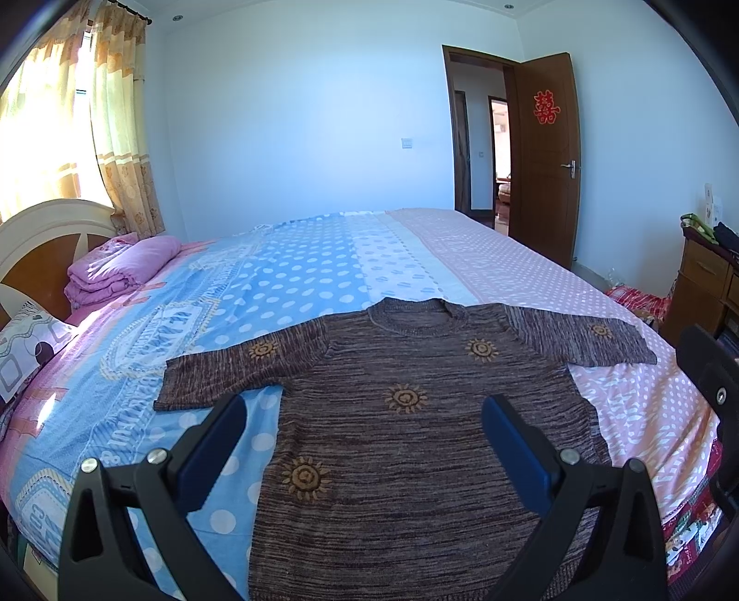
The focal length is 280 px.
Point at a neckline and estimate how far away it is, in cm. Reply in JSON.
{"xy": [381, 314], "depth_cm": 52.9}
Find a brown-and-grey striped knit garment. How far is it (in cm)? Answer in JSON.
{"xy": [386, 497], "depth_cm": 23.5}
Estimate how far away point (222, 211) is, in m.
2.166
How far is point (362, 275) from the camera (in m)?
0.706
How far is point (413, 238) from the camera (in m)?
0.961
